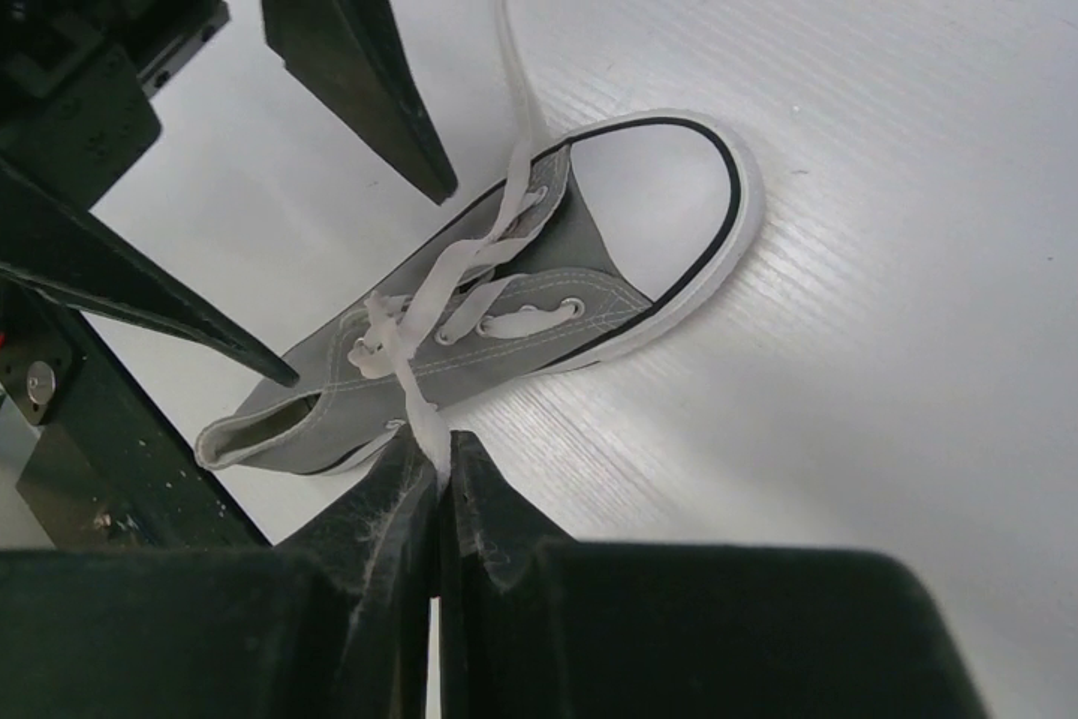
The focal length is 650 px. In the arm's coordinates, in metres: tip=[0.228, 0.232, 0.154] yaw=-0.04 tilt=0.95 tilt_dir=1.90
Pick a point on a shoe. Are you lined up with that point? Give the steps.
Shoe: pixel (614, 225)
Where the gripper would land if it went straight down: (595, 397)
Error right in the image ≈ 0.017 m
Error up in the image ≈ 0.065 m
Image right, in the arm's axes = (cos(yaw), sin(yaw)) = (cos(-0.04), sin(-0.04)) = (0.999, -0.040)
Image up, in the arm's axes = (-sin(yaw), cos(yaw)) = (0.040, 0.999)
Move = error right × image right + error up × image up = 0.017 × (0.999, -0.040) + 0.065 × (0.040, 0.999) = (0.020, 0.064) m
Goal = tip + move = (0.228, 0.232) + (0.020, 0.064) = (0.248, 0.296) m
Length of the move = √(0.020² + 0.064²) = 0.067 m
Lined up (within 0.02 m)? 0.067 ≥ 0.02, so no
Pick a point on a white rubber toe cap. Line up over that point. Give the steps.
White rubber toe cap: pixel (650, 168)
Where the gripper would land if it went straight down: (595, 397)
Error right in the image ≈ 0.030 m
Error up in the image ≈ 0.085 m
Image right, in the arm's axes = (cos(yaw), sin(yaw)) = (cos(-0.04), sin(-0.04)) = (0.999, -0.040)
Image up, in the arm's axes = (-sin(yaw), cos(yaw)) = (0.040, 0.999)
Move = error right × image right + error up × image up = 0.030 × (0.999, -0.040) + 0.085 × (0.040, 0.999) = (0.033, 0.084) m
Goal = tip + move = (0.228, 0.232) + (0.033, 0.084) = (0.261, 0.316) m
Length of the move = √(0.033² + 0.084²) = 0.090 m
Already lined up (within 0.02 m)? 0.090 ≥ 0.02, so no
